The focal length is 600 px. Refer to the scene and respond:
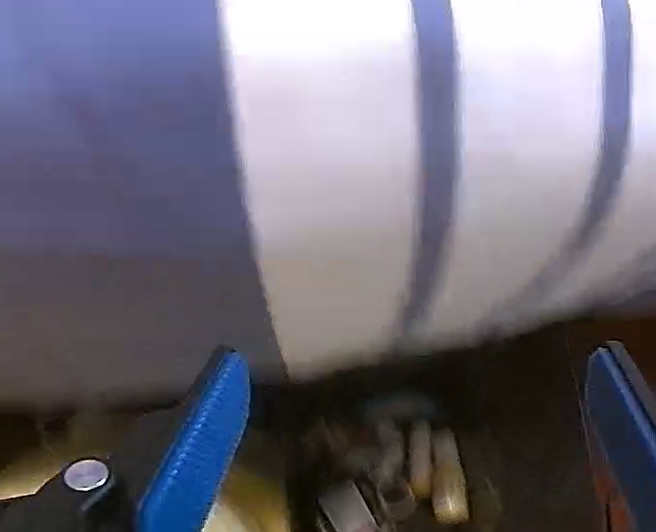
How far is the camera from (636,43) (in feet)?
0.465

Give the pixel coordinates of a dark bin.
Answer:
[520, 510]

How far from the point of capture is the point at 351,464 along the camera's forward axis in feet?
1.690

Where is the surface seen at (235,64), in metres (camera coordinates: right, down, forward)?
(-0.021, -0.044, 0.128)

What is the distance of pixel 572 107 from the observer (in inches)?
5.73

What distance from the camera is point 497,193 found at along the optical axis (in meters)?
0.156

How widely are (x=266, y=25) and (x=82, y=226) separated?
0.065 m

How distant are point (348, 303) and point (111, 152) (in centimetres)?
8.4

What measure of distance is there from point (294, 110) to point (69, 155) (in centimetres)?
5.4

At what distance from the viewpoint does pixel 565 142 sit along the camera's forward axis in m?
0.150

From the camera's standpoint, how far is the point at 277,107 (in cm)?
13.3

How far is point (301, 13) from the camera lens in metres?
0.128

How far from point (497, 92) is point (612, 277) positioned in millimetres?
112

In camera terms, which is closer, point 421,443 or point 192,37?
point 192,37

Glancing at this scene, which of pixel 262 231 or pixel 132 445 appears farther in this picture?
pixel 262 231

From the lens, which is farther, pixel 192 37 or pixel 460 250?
pixel 460 250

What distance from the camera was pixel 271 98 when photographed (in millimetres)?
132

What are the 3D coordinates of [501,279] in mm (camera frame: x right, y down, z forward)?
(56, 5, 191)
